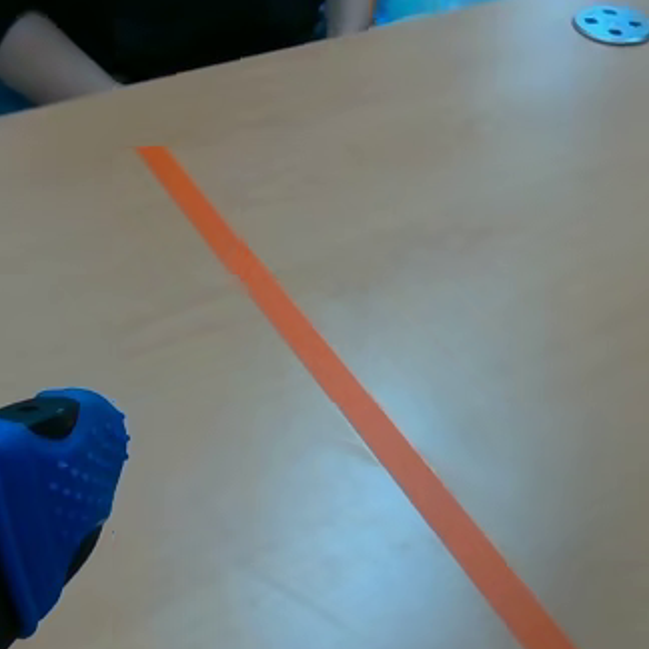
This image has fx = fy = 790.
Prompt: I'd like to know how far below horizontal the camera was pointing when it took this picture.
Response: Roughly 44 degrees

